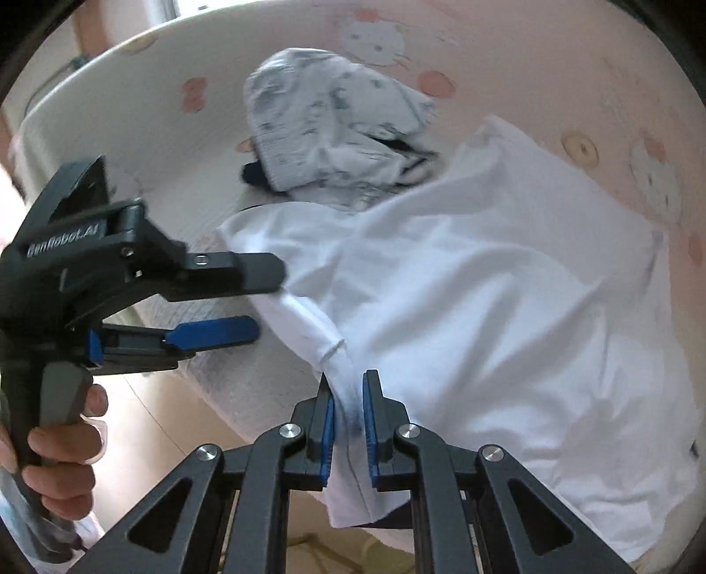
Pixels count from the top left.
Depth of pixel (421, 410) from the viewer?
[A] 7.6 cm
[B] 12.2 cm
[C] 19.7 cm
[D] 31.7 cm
[B]
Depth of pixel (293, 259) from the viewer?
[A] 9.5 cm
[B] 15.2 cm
[B]
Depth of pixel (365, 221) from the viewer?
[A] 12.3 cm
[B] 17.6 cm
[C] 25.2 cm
[B]
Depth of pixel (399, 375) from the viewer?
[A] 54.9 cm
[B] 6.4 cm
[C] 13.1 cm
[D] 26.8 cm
[C]
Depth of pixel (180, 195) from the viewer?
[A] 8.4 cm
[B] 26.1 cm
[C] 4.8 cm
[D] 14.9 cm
[B]
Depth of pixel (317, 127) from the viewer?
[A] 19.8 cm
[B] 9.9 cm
[A]
